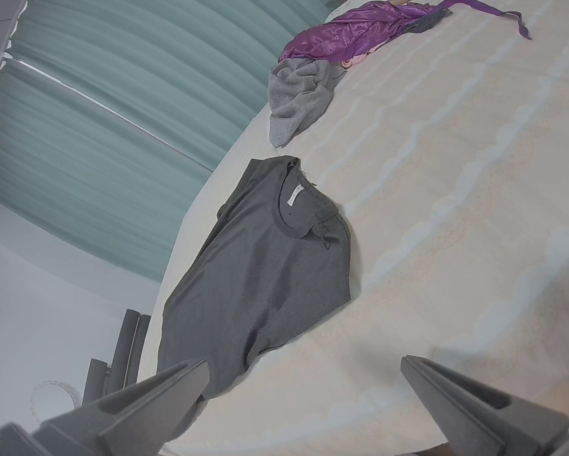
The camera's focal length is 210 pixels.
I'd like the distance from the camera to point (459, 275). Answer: 3.9 inches
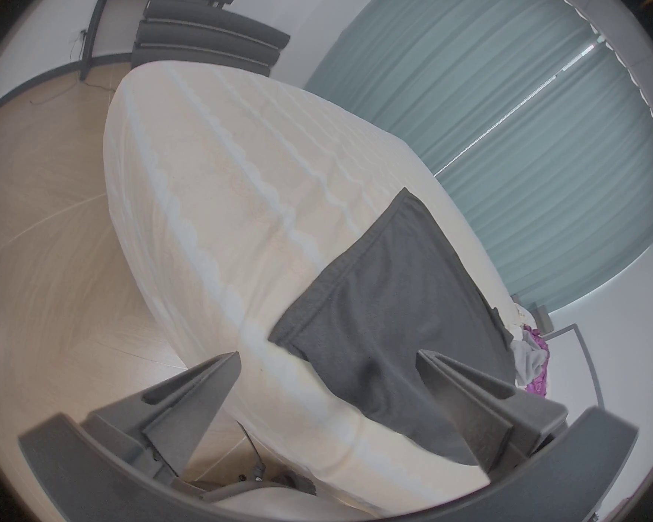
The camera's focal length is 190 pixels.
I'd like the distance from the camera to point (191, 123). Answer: 5.6 inches
